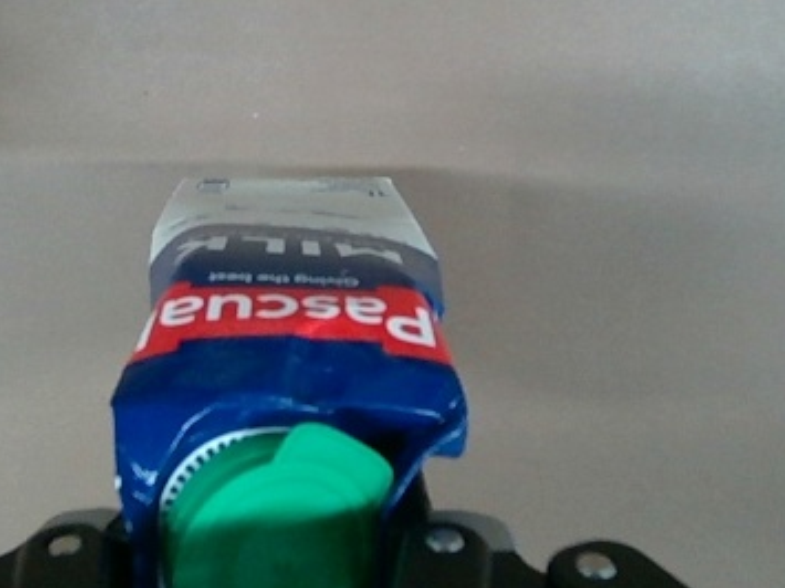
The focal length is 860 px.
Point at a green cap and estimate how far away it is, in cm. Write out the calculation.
Position in the image: (273, 522)
Edge pixels: (165, 526), (370, 571)
Size in pixels = sqrt((370 - 165)^2 + (571 - 526)^2) = 210 px
Actual size: about 2.8 cm
Depth = focal length * actual size / size in pixels = 860 * 2.8 / 210 = 11.5 cm
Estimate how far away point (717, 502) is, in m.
0.422
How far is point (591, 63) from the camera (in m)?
0.388
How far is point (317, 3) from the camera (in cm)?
37.9
